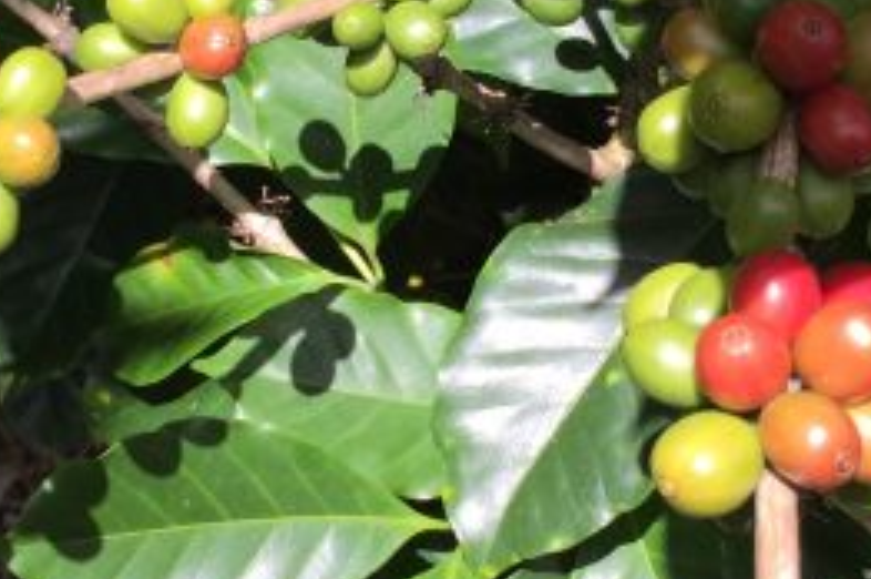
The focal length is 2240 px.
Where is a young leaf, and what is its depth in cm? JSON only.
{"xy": [204, 537], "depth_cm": 39.6}
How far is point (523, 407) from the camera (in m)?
0.346
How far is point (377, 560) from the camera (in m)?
0.392
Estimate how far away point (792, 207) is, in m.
0.264
